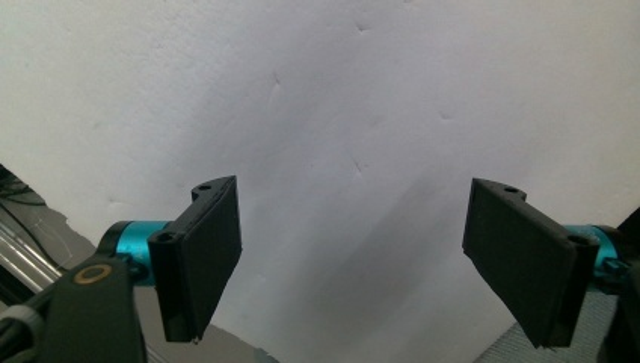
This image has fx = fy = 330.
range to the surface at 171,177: 14 centimetres
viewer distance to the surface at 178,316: 7 centimetres
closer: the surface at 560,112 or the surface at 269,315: The surface at 560,112
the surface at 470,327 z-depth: 13 centimetres
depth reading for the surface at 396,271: 13 centimetres
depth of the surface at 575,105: 11 centimetres
